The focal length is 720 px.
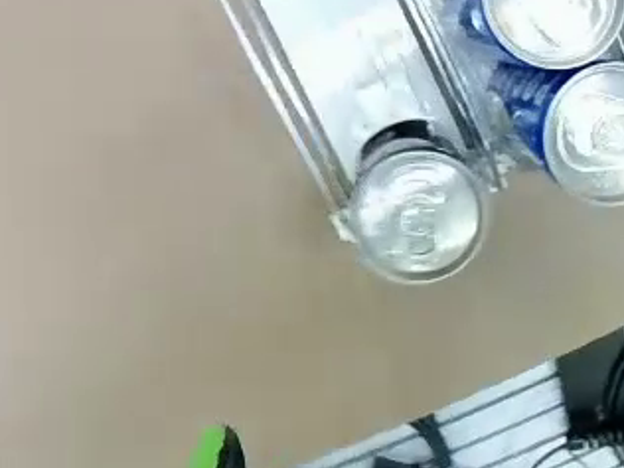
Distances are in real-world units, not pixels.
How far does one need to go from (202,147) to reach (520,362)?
0.224 m

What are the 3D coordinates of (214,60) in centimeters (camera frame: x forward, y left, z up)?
(37.9, 5.4, 9.4)

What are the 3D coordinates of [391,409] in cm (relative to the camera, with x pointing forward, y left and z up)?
(42.8, -4.8, -10.8)

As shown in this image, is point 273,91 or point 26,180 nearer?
point 273,91

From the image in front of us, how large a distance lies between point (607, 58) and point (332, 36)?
0.528ft

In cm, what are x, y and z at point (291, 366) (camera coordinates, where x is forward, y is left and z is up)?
(42.4, 1.3, -7.9)

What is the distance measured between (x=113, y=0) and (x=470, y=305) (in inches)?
10.48

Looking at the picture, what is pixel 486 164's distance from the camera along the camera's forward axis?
37.7 cm

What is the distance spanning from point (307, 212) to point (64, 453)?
0.791ft

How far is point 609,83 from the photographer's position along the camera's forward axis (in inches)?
9.04

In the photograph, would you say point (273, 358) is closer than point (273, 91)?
No

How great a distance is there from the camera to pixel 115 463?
1.495ft

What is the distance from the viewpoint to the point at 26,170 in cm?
40.4

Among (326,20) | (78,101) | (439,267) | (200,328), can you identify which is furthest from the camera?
(200,328)

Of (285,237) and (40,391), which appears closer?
(285,237)

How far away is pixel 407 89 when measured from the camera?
14.53 inches

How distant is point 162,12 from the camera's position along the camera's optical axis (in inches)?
14.70

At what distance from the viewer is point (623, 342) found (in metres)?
0.546

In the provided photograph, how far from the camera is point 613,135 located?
0.234 meters

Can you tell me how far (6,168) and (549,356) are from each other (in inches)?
13.59

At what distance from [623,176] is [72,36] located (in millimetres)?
300

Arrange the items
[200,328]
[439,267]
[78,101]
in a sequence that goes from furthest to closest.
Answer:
1. [200,328]
2. [78,101]
3. [439,267]

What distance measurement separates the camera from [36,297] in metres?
0.425
